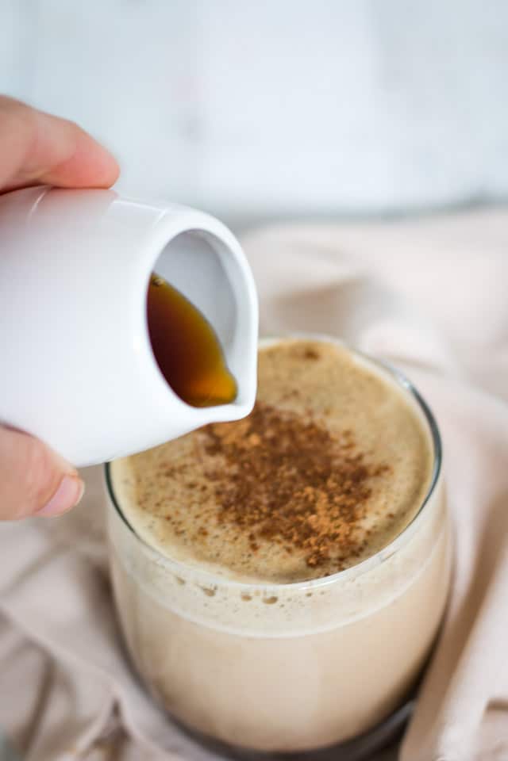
Find the true width of the clear glass tumbler seen at (286, 629). [cm] Answer in JSON. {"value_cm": 7.8}
